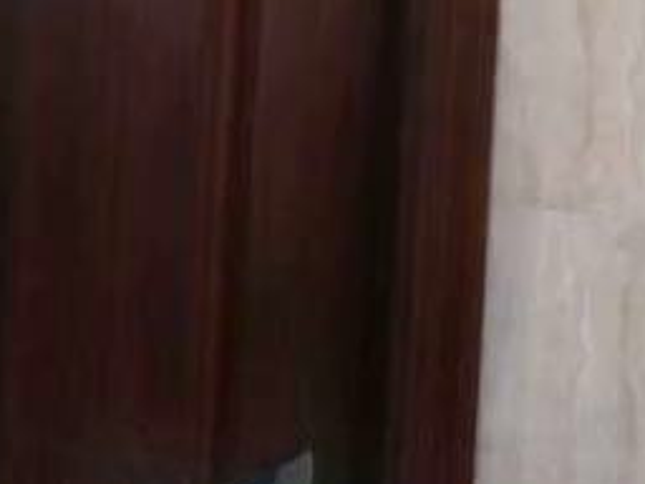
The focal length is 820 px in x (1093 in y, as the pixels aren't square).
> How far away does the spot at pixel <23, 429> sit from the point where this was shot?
Around 74.7 cm.
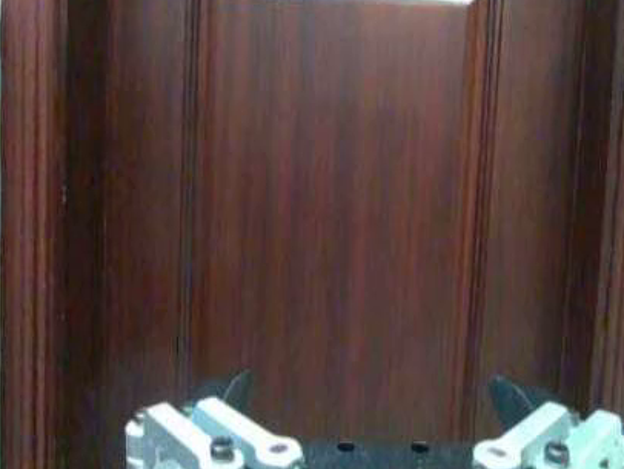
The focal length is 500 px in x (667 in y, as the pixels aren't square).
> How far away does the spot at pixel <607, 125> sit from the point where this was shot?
Around 57.8 cm.
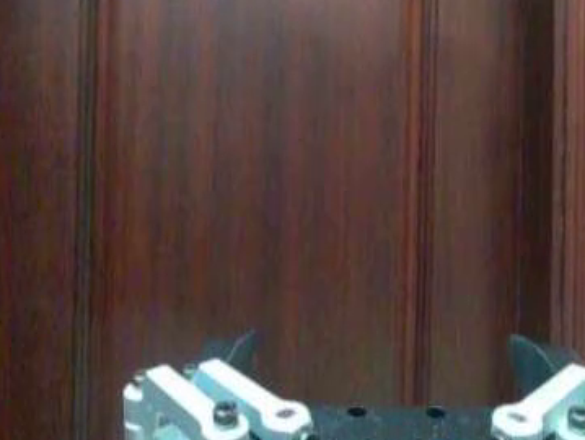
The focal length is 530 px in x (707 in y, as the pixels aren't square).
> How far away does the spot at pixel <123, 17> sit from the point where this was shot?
Around 66.5 cm.
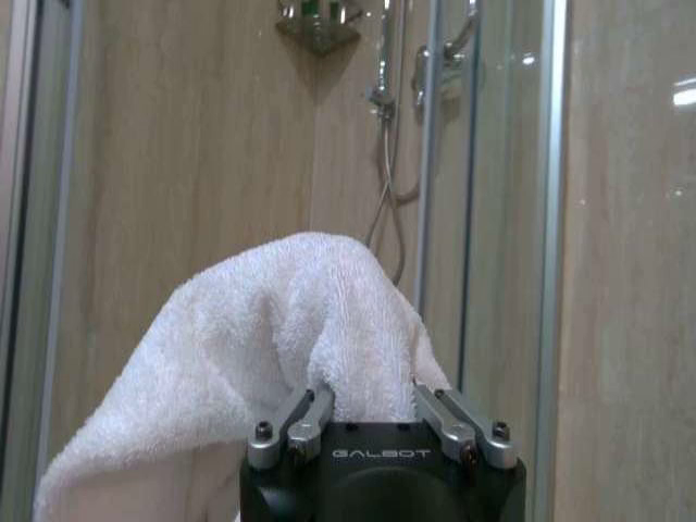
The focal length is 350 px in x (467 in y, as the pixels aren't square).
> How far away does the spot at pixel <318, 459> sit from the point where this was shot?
Around 12.6 cm.
